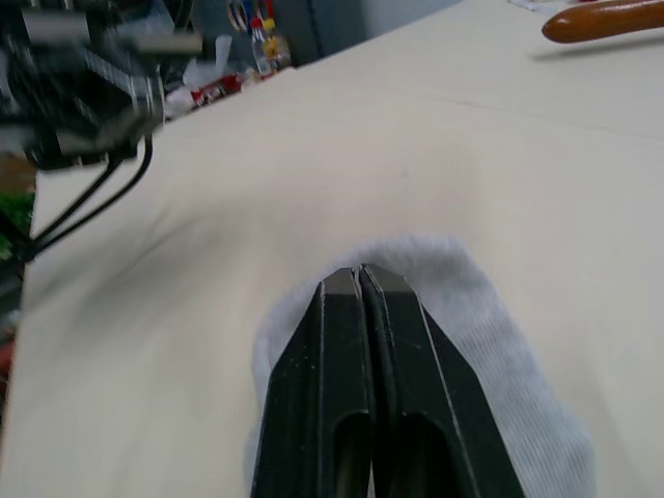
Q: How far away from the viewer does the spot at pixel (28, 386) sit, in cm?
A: The spot at pixel (28, 386) sits about 25.1 centimeters away.
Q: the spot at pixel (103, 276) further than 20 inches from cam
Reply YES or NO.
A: NO
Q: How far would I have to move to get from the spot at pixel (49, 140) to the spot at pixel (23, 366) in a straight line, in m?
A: It's about 0.193 meters.
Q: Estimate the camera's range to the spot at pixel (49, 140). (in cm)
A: 15.4 centimeters or so.
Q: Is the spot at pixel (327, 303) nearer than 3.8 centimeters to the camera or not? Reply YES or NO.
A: NO
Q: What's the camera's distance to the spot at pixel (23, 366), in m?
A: That's 0.268 meters.
